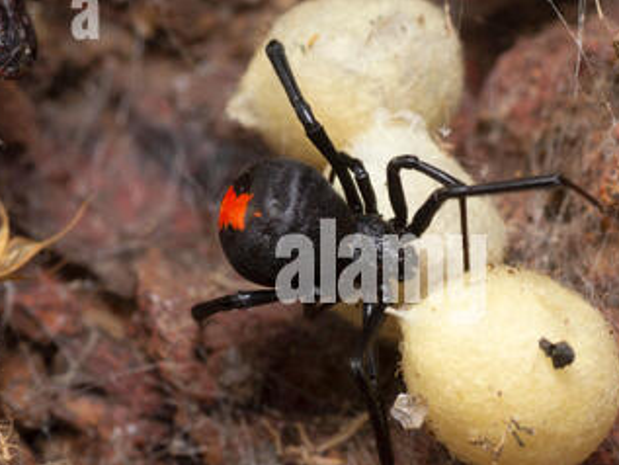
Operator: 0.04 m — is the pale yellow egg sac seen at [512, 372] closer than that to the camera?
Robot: no
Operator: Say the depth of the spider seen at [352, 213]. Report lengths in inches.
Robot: 2.8 in
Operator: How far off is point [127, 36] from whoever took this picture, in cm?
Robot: 8.6 cm
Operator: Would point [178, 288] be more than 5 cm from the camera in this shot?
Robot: yes
